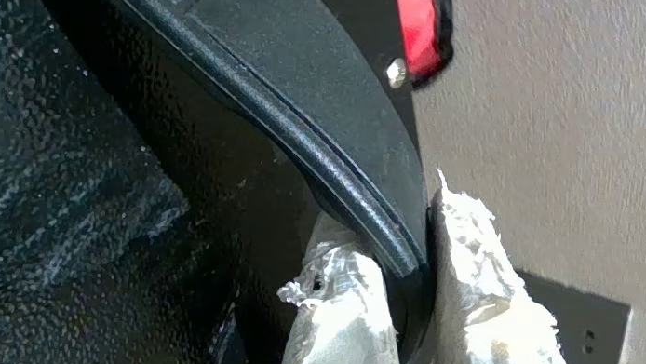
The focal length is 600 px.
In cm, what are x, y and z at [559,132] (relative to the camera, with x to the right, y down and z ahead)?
(13.4, -2.8, 33.7)

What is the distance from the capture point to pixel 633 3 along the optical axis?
278mm

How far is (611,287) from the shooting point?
382 mm

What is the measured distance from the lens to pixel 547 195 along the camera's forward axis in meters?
0.367

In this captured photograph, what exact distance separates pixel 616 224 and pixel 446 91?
130 millimetres

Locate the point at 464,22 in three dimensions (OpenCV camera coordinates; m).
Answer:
(0.077, -0.086, 0.332)

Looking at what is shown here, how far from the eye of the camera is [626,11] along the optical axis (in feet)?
0.924

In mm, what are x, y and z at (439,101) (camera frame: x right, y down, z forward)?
(72, -49, 371)

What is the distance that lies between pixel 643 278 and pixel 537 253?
0.068 metres

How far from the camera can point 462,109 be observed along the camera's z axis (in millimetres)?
365

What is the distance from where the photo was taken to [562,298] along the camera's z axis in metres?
0.406

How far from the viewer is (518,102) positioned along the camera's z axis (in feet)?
1.121

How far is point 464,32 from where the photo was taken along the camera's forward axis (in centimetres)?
33.5

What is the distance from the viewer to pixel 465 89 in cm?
35.7
